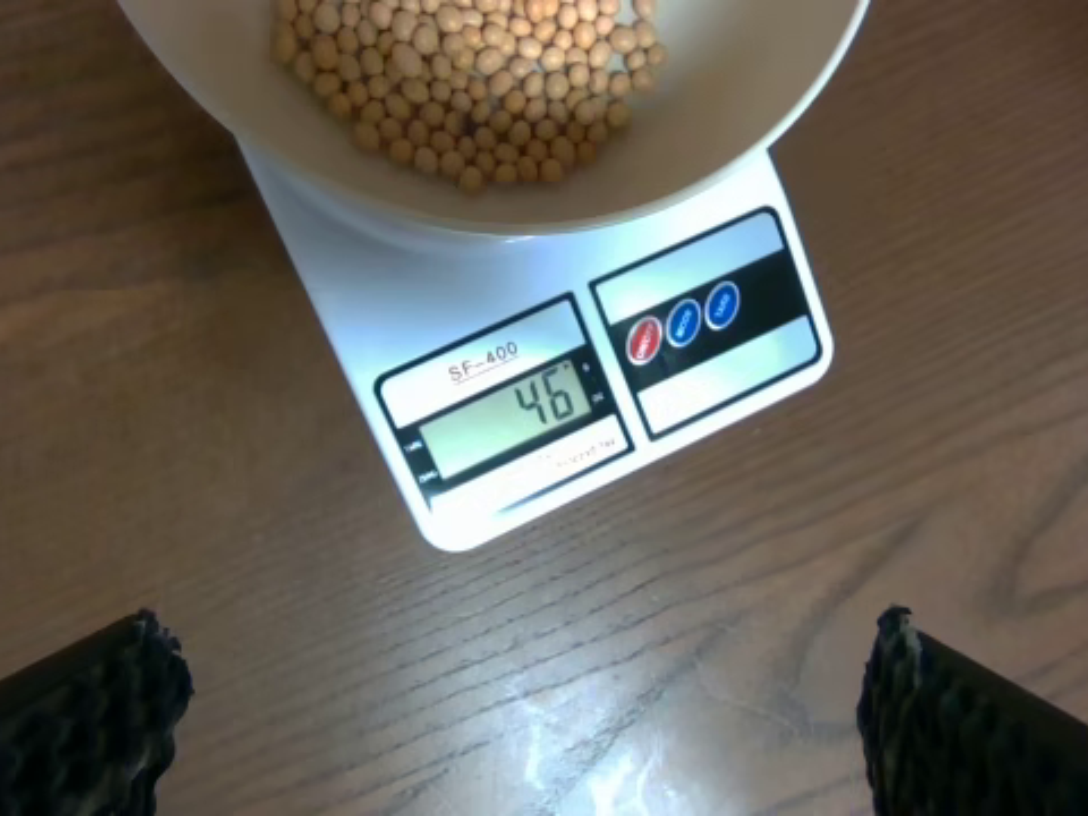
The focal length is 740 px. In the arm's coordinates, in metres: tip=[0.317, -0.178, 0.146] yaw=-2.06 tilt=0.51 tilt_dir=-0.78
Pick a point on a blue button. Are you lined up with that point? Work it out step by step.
Blue button: pixel (721, 304)
Spot straight below the gripper: (455, 527)
Offset right in the picture ≈ 0.085 m
Offset up in the picture ≈ 0.072 m
Picture right, in the arm's axes = (cos(yaw), sin(yaw)) = (cos(-2.06), sin(-2.06)) = (-0.470, -0.883)
Picture up, in the arm's axes = (-sin(yaw), cos(yaw)) = (0.883, -0.470)
Move = offset right × picture right + offset up × picture up = 0.085 × (-0.470, -0.883) + 0.072 × (0.883, -0.470) = (0.024, -0.109) m
New position = tip + move = (0.317, -0.178) + (0.024, -0.109) = (0.341, -0.287) m
Distance to move = √(0.024² + (-0.109)²) = 0.112 m
Lined up (within 0.02 m)? 0.112 ≥ 0.02, so no
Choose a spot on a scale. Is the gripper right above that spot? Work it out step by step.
Scale: pixel (551, 354)
Spot straight below the gripper: (455, 527)
Offset right in the picture ≈ 0.029 m
Offset up in the picture ≈ 0.055 m
Picture right, in the arm's axes = (cos(yaw), sin(yaw)) = (cos(-2.06), sin(-2.06)) = (-0.470, -0.883)
Picture up, in the arm's axes = (-sin(yaw), cos(yaw)) = (0.883, -0.470)
Move = offset right × picture right + offset up × picture up = 0.029 × (-0.470, -0.883) + 0.055 × (0.883, -0.470) = (0.035, -0.051) m
New position = tip + move = (0.317, -0.178) + (0.035, -0.051) = (0.352, -0.229) m
Distance to move = √(0.035² + (-0.051)²) = 0.062 m
Lined up (within 0.02 m)? 0.062 ≥ 0.02, so no
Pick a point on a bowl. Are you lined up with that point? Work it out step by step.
Bowl: pixel (758, 48)
Spot straight below the gripper: (455, 527)
Offset right in the picture ≈ 0.069 m
Offset up in the picture ≈ 0.126 m
Picture right, in the arm's axes = (cos(yaw), sin(yaw)) = (cos(-2.06), sin(-2.06)) = (-0.470, -0.883)
Picture up, in the arm's axes = (-sin(yaw), cos(yaw)) = (0.883, -0.470)
Move = offset right × picture right + offset up × picture up = 0.069 × (-0.470, -0.883) + 0.126 × (0.883, -0.470) = (0.079, -0.120) m
New position = tip + move = (0.317, -0.178) + (0.079, -0.120) = (0.396, -0.298) m
Distance to move = √(0.079² + (-0.120)²) = 0.144 m
Lined up (within 0.02 m)? 0.144 ≥ 0.02, so no
